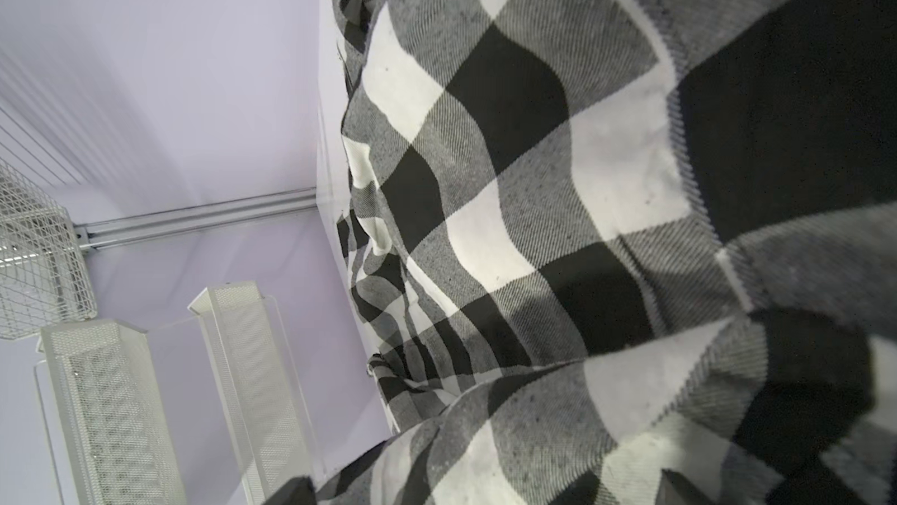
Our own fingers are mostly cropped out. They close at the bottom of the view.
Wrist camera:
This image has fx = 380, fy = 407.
Is the cloth at pixel 683,230 on the left or right of the gripper as seen in the photo? -> Right.
How far forward must the end effector still travel before its fingertips draw even with the cloth at pixel 683,230? -> About 0.03m.
To get the cloth at pixel 683,230 straight ahead of the gripper, up or down in its camera view? -> Up.
